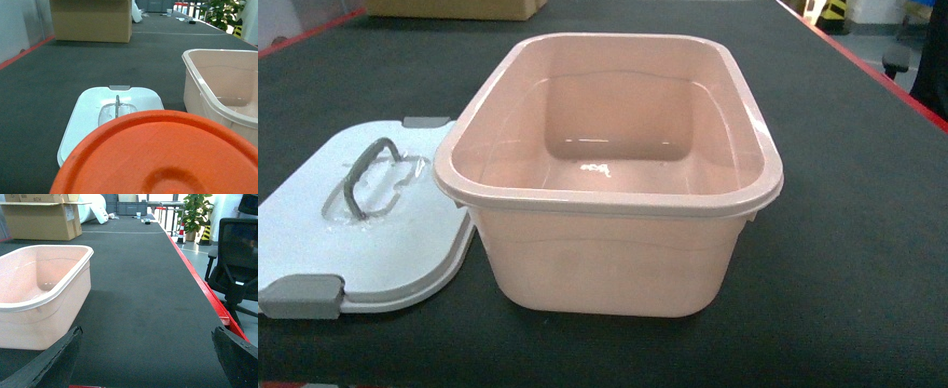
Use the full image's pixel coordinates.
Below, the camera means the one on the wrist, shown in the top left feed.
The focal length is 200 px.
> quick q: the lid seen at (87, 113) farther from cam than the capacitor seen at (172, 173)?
Yes.
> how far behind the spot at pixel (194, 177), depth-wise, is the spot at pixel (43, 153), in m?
0.317
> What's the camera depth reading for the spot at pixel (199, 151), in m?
0.083
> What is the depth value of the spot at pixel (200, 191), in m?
0.072
